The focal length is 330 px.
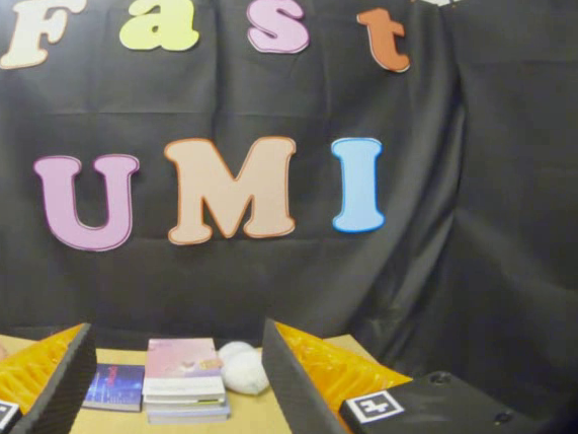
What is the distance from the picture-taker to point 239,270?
0.94m

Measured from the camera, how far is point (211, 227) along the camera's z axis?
895 millimetres

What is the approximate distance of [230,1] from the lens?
2.703 feet

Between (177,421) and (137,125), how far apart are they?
84.0 centimetres

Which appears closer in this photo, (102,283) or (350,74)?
(102,283)

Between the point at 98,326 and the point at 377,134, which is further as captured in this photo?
the point at 377,134

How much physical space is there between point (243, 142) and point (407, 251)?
67.4cm

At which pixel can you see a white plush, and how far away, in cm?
(246,368), 63.6 cm

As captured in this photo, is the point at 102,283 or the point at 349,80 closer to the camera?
the point at 102,283

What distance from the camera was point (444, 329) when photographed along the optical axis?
1.06 metres

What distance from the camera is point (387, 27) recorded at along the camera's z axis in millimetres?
978

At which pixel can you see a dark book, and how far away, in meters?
(114, 386), 0.554 meters

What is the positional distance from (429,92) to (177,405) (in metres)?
1.26

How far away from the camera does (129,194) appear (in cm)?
81.4

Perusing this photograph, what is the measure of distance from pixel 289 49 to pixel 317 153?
0.37 metres

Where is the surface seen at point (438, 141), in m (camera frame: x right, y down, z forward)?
(0.537, -0.275, 1.042)

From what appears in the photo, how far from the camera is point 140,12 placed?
0.75m

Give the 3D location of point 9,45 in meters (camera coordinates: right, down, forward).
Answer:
(-0.829, -0.639, 0.628)

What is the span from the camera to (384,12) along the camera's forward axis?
0.97 m
